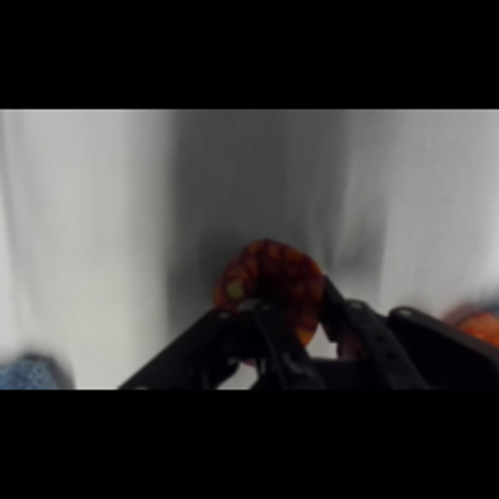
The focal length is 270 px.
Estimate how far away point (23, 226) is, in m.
0.16
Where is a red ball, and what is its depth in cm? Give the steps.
Location: (270, 284)
Endpoints: (229, 267), (320, 303)
Size in pixels = sqrt((320 - 229)^2 + (303 - 267)^2) = 98 px
Physical size: about 5.0 cm
Distance from the camera = focal length * physical size / size in pixels = 270 * 5.0 / 98 = 13.8 cm
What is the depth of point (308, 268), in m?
0.14
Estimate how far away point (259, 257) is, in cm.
14.3
